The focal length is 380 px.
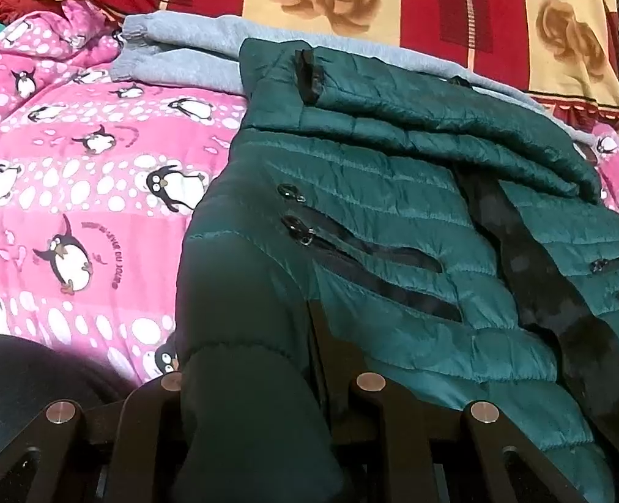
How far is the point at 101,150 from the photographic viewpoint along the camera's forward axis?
29.9 cm

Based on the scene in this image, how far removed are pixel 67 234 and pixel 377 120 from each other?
25.3 centimetres

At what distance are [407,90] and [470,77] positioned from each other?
37.0cm

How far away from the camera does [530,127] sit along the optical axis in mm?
307

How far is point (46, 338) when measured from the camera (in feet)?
0.692

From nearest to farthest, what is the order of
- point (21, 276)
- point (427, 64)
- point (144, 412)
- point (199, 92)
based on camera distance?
point (144, 412)
point (21, 276)
point (199, 92)
point (427, 64)

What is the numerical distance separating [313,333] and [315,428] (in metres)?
0.035

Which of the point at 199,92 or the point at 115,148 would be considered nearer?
the point at 115,148

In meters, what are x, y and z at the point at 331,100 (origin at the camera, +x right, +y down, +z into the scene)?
(0.019, -0.114, 0.270)

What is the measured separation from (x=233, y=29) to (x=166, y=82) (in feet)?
0.480

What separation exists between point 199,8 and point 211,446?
645 millimetres

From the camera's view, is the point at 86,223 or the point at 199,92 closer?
the point at 86,223

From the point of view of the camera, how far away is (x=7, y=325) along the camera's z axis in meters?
0.206

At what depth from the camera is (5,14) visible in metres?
0.336

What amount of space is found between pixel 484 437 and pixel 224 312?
2.75 inches

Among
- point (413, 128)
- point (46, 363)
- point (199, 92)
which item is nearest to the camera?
point (46, 363)

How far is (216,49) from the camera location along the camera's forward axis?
0.477 meters

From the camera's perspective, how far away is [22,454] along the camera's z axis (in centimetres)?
5.1

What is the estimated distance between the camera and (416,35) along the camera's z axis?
0.554 meters

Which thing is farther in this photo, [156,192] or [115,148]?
[115,148]

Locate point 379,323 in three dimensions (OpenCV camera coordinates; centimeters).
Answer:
(3.0, 3.0, 15.6)

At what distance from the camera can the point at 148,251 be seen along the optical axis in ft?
0.798

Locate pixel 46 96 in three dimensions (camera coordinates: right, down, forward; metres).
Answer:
(-0.347, -0.203, 0.382)
